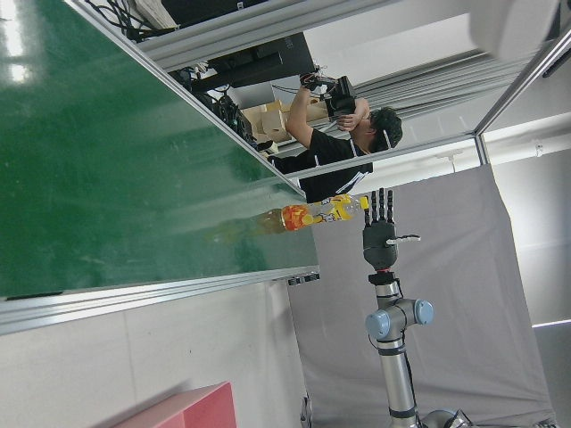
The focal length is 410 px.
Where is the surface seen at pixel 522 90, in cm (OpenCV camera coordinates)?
(68.0, -35.6, 118.7)

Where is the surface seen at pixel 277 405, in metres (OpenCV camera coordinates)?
(-0.028, 0.615, 1.320)

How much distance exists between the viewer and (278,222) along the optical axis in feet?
3.354

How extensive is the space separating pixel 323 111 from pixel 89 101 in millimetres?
2030

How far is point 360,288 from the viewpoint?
1.697 m

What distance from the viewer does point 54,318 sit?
0.886 ft

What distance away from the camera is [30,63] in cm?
29.6

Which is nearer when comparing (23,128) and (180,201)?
(23,128)

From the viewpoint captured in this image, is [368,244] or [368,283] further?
[368,283]

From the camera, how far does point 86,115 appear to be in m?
0.346

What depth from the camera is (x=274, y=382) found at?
4.361 ft

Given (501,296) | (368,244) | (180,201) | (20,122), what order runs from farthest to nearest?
(501,296)
(368,244)
(180,201)
(20,122)

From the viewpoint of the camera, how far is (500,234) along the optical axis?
1617 mm

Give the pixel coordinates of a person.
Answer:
[340,134]

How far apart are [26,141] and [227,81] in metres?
1.090

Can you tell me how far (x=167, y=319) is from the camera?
79.8 cm

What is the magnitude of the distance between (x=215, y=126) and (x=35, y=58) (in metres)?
0.395

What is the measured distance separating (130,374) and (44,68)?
0.516m
